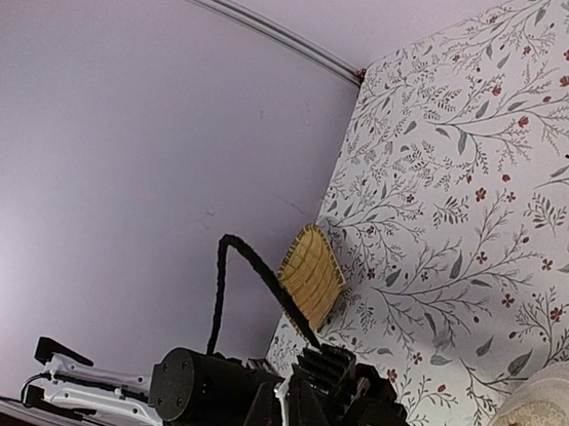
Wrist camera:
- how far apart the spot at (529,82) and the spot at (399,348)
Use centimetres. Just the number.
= 37.6
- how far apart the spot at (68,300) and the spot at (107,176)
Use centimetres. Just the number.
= 27.4
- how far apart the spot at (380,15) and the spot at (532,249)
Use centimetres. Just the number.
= 50.7
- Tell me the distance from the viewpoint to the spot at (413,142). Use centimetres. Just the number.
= 52.8
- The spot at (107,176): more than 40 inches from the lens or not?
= no
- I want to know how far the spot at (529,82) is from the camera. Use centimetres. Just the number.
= 34.2
